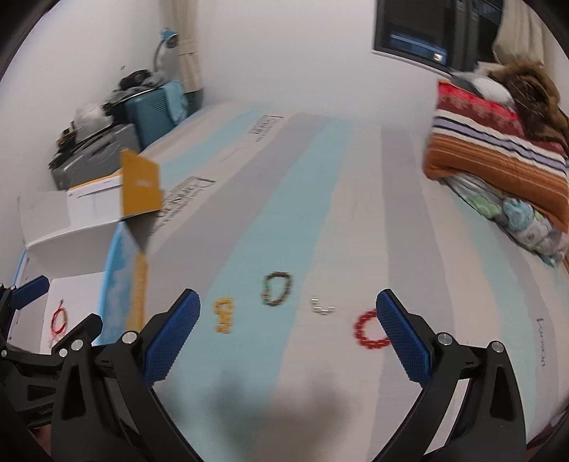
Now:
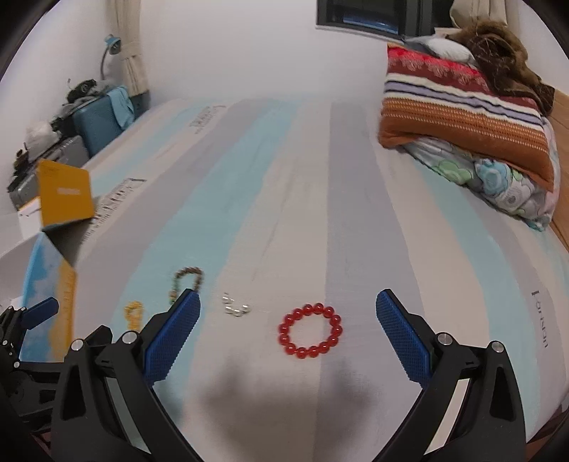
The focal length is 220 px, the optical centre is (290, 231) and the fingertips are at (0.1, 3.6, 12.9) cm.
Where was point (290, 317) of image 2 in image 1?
[363, 317]
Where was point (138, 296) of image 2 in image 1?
[228, 293]
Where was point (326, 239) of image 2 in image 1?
[386, 257]
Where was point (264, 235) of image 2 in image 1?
[339, 249]
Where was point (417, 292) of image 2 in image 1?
[450, 309]
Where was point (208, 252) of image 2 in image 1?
[294, 258]
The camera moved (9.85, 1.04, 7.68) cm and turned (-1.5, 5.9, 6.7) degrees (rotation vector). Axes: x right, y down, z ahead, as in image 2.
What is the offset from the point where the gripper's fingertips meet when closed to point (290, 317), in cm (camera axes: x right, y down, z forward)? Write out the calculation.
Same point in image 1: (363, 317)
Lens distortion: too large to triangulate
Depth by eye ≈ 25.4 cm
Right of the camera ≈ -0.1 cm
Down from the camera ≈ 10.5 cm
From the fingertips = (right, down, depth) − fingertips = (-0.1, 10.5, 25.4) − (0.1, 3.6, 12.9) = (-0.2, 6.9, 12.5) cm
If I closed now, would that point be between the fingertips? no
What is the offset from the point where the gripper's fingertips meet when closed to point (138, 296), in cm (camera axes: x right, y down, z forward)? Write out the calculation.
Same point in image 1: (228, 293)
Lens distortion: too large to triangulate
Depth by eye ≈ 25.7 cm
Right of the camera ≈ -22.5 cm
Down from the camera ≈ 9.5 cm
From the fingertips = (right, down, depth) − fingertips = (-22.5, 9.5, 25.7) − (0.1, 3.6, 12.9) = (-22.6, 5.9, 12.8) cm
If I closed now, would that point be between the fingertips? no
